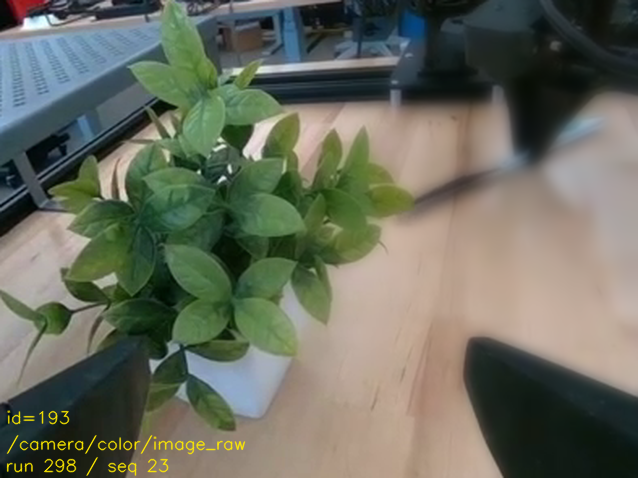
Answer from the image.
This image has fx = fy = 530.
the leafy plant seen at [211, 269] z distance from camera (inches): 7.0
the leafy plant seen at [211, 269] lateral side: left
